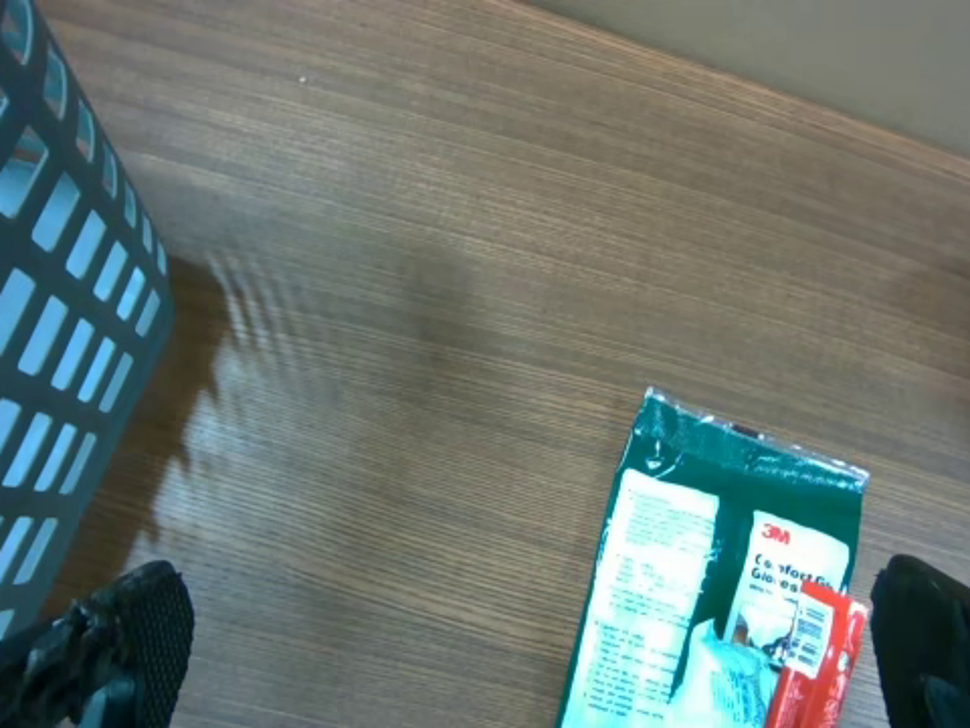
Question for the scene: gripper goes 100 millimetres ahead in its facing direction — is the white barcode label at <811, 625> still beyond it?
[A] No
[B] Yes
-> [B] Yes
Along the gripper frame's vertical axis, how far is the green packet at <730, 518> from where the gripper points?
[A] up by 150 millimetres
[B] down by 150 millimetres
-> [B] down by 150 millimetres
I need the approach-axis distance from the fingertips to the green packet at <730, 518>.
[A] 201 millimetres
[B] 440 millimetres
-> [A] 201 millimetres
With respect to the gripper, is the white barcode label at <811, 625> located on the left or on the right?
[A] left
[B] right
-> [B] right
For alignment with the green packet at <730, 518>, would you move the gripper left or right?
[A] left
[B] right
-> [B] right
